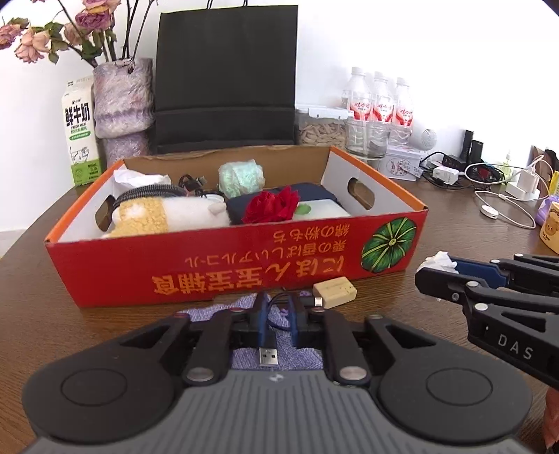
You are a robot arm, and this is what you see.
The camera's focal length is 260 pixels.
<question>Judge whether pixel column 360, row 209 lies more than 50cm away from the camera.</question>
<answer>no</answer>
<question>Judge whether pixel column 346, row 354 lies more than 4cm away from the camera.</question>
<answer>yes</answer>
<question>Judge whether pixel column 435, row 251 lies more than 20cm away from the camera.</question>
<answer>yes</answer>
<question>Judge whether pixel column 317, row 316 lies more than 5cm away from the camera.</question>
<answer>yes</answer>
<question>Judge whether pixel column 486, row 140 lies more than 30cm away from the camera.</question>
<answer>yes</answer>
